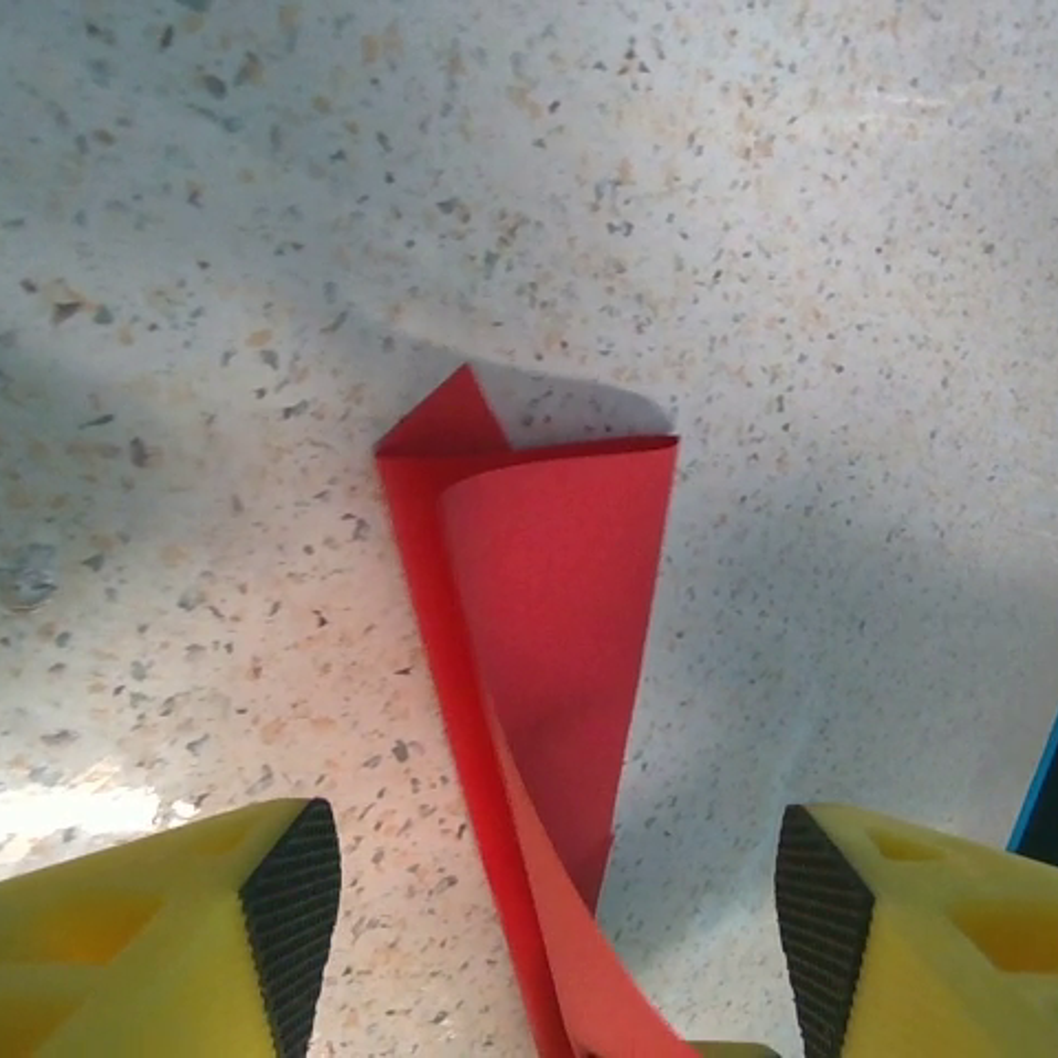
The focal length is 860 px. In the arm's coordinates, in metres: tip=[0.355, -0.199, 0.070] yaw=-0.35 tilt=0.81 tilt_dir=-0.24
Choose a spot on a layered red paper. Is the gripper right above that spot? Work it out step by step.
Layered red paper: at (532, 545)
Going straight down, the gripper lands at: (281, 650)
Error right in the image ≈ 0.050 m
Error up in the image ≈ 0.002 m
Image right, in the arm's axes = (cos(yaw), sin(yaw)) = (cos(-0.35), sin(-0.35)) = (0.939, -0.343)
Image up, in the arm's axes = (-sin(yaw), cos(yaw)) = (0.343, 0.939)
Move = error right × image right + error up × image up = 0.050 × (0.939, -0.343) + 0.002 × (0.343, 0.939) = (0.048, -0.015) m
Goal = tip + move = (0.355, -0.199) + (0.048, -0.015) = (0.403, -0.214) m
Length of the move = √(0.048² + (-0.015)²) = 0.050 m
Lined up (within 0.02 m)? 0.050 ≥ 0.02, so no
